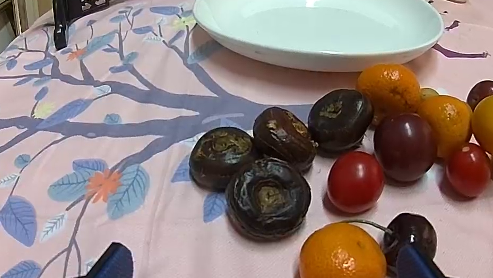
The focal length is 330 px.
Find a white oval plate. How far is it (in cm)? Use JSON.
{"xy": [294, 18], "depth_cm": 34.1}
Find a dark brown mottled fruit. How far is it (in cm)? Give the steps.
Pixel: (267, 196)
Edge pixels: (233, 225), (302, 176)
Apparent size = √((302 - 233)² + (225 - 176)²) = 85 px
True size ≈ 4.2 cm
Distance from the camera = focal length × true size / apparent size = 330 × 4.2 / 85 = 16.3 cm
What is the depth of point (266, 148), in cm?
17.6
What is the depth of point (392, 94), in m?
0.191
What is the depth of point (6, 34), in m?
1.064
